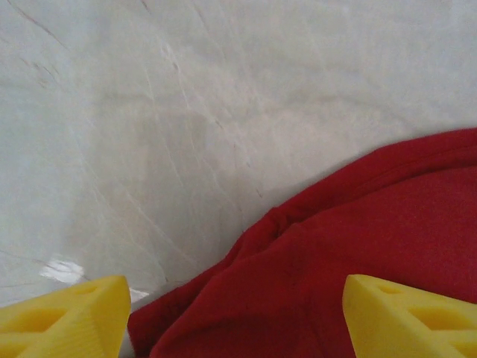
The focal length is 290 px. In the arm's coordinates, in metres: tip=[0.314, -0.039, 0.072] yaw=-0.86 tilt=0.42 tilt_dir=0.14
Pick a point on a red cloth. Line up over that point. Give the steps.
Red cloth: pixel (391, 218)
Where the gripper would land: (210, 241)
Offset right in the picture ~ 0.082 m
Offset up in the picture ~ 0.013 m
Picture right, in the arm's axes = (cos(yaw), sin(yaw)) = (cos(-0.86), sin(-0.86)) = (0.652, -0.758)
Picture up, in the arm's axes = (-sin(yaw), cos(yaw)) = (0.758, 0.652)
Move = offset right * picture right + offset up * picture up = 0.082 * (0.652, -0.758) + 0.013 * (0.758, 0.652) = (0.063, -0.054) m
New position = tip + move = (0.314, -0.039) + (0.063, -0.054) = (0.377, -0.093) m
Distance to move = sqrt(0.063**2 + (-0.054)**2) = 0.083 m
Lined up to begin with (within 0.02 m)? 0.083 >= 0.02, so no
